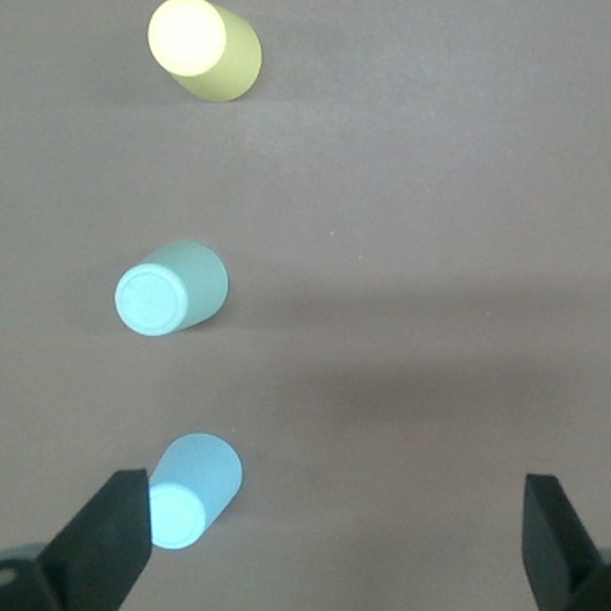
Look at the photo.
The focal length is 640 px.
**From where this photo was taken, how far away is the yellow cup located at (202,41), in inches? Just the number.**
17.7

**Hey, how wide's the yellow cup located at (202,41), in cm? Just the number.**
6.3

